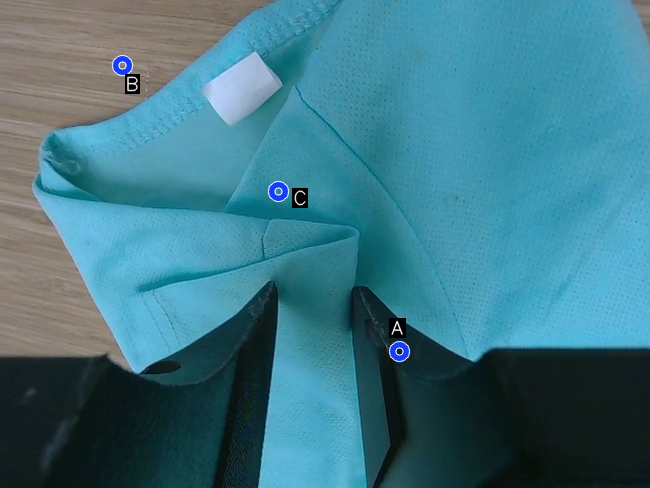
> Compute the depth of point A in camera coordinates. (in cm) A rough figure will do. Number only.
9
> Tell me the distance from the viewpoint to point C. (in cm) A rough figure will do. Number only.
15
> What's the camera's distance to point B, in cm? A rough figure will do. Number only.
15
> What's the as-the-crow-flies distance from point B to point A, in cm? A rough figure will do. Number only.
15
